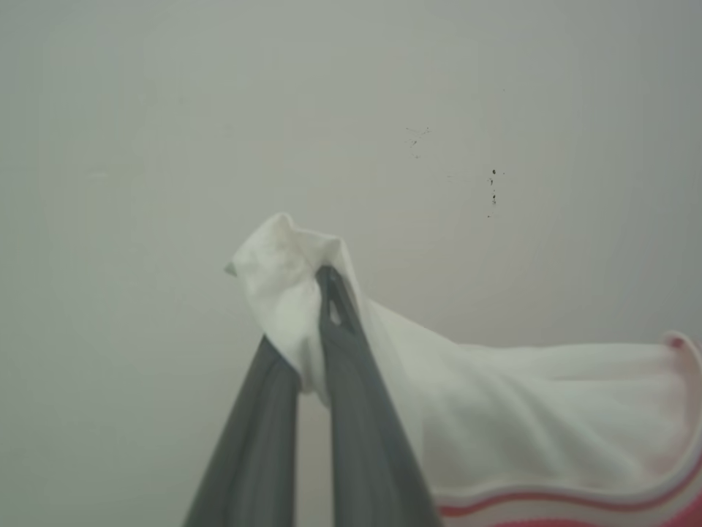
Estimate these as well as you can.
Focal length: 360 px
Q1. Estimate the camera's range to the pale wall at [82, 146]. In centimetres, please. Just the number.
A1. 34.5

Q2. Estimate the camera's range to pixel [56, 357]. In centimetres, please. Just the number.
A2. 35.8

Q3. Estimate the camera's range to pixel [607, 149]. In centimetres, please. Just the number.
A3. 48.1

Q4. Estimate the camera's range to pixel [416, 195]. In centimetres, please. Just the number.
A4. 43.3

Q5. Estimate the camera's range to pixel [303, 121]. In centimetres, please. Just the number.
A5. 39.4

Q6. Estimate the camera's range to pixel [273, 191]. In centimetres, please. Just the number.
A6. 39.1

